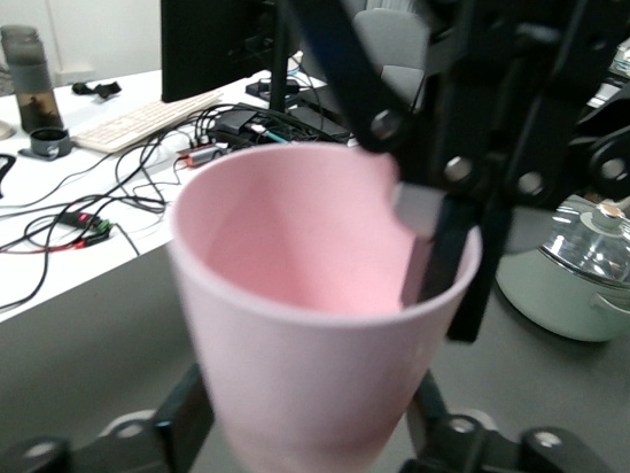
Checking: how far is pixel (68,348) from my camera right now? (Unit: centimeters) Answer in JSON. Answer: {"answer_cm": 59}
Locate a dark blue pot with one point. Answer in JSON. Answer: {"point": null}
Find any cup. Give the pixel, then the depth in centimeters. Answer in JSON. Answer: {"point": [301, 296], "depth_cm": 16}
